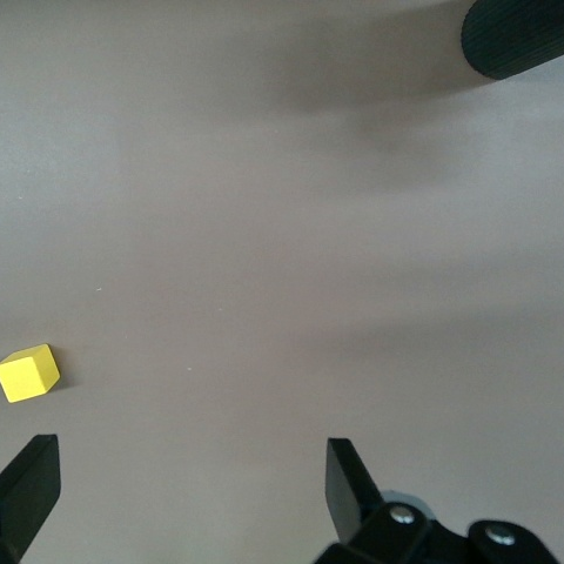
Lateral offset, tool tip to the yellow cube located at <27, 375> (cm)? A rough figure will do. 22 cm left
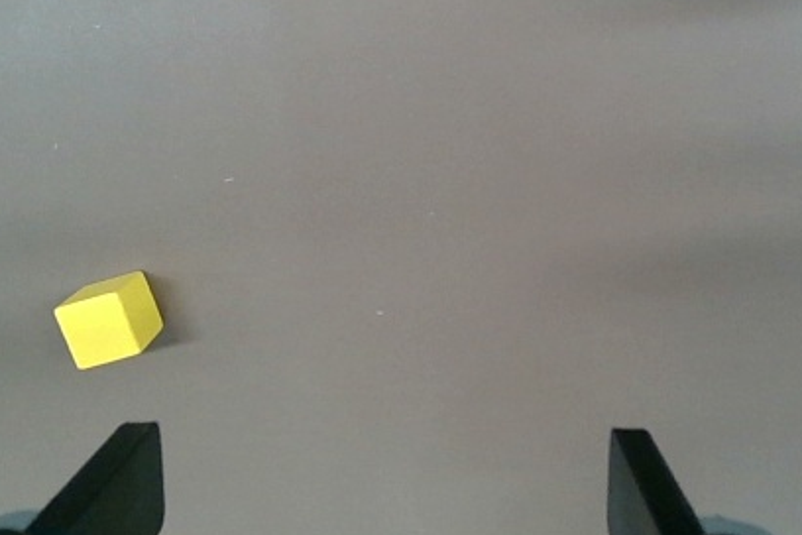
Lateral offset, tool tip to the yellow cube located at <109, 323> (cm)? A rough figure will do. 22 cm left
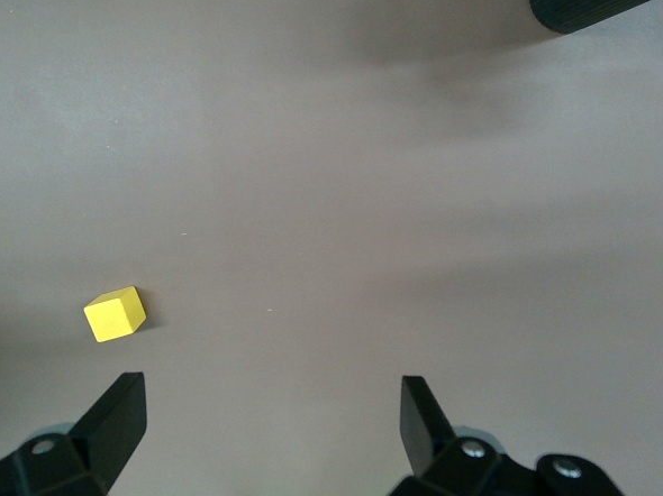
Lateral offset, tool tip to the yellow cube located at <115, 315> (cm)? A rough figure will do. 22 cm left
